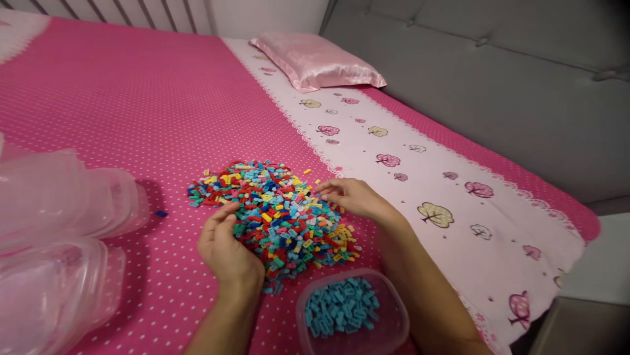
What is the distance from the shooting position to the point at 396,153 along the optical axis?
1.588ft

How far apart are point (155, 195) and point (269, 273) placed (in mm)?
248

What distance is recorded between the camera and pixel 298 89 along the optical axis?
2.180 ft

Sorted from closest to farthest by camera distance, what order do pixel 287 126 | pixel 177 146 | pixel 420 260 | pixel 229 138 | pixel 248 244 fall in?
pixel 420 260 → pixel 248 244 → pixel 177 146 → pixel 229 138 → pixel 287 126

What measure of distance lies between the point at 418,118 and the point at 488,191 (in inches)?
17.72

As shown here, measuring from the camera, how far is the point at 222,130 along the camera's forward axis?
402 millimetres

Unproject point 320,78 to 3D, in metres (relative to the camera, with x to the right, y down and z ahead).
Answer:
(0.056, -0.580, 0.672)

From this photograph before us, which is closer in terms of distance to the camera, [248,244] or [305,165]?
[248,244]

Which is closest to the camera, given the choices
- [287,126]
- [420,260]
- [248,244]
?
[420,260]

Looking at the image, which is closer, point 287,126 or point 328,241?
point 328,241

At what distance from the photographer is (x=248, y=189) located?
26.8 centimetres

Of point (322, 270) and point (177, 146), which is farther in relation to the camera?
point (177, 146)

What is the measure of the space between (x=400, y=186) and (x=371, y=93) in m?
0.69

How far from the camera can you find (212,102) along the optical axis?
47.3 centimetres

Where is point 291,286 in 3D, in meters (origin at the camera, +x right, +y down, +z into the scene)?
(-0.022, 0.194, 0.212)

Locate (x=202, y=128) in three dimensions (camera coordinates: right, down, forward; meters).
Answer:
(-0.264, -0.171, 0.391)

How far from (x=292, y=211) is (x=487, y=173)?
62.2cm

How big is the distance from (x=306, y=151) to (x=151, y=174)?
0.32m

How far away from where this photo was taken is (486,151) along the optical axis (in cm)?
54.9

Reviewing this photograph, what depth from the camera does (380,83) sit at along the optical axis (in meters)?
0.79

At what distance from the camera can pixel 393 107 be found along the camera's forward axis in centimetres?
69.5

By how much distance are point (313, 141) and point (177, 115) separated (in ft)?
1.21

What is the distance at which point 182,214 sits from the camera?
0.25 m
